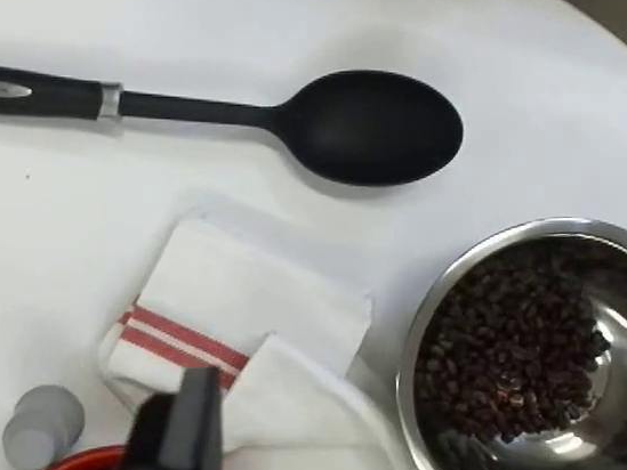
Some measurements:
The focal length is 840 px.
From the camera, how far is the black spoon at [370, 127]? 53.5 centimetres
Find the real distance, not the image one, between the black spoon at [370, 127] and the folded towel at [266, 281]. 11.7 centimetres
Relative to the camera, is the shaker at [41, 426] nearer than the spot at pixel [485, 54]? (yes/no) yes
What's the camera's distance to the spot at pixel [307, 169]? 54.3 centimetres
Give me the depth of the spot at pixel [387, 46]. 56.5 centimetres
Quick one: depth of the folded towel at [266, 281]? 53.4 centimetres
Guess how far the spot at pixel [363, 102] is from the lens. 53.5 centimetres
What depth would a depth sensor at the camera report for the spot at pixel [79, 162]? 54.5 centimetres
